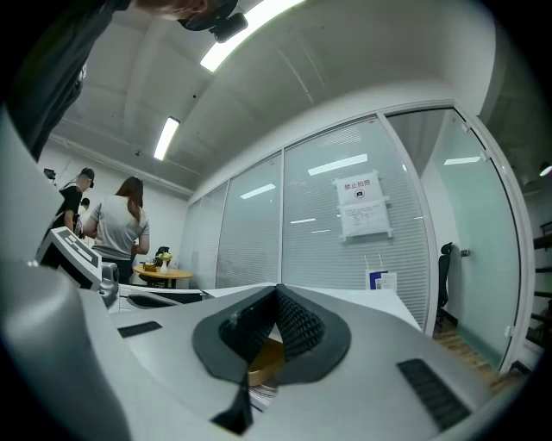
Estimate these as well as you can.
<question>What is the distance between the spot at x=216, y=160 and the spot at x=292, y=281, measured point to point, in meters?</question>
<answer>Roughly 3.01 m.</answer>
<question>Estimate depth: the spot at x=204, y=182. Measure in meters.</question>
<answer>Roughly 2.80 m.</answer>
<question>distance camera the spot at x=201, y=125
Measure in meters.</question>
<answer>Roughly 2.11 m.</answer>
<question>Check whether the spot at x=156, y=226 lies at a greater depth than the spot at x=203, y=127. Yes or no?</question>
<answer>Yes.</answer>
<question>From the spot at x=201, y=125, how far is the spot at x=204, y=182, in meters?</question>
<answer>Roughly 1.27 m.</answer>
